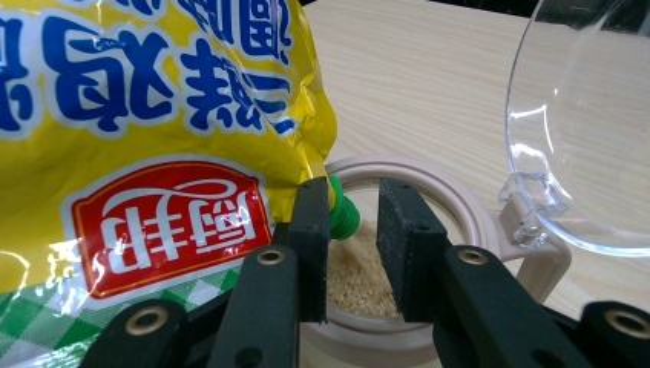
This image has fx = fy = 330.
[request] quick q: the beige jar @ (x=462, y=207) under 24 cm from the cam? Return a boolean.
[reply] true
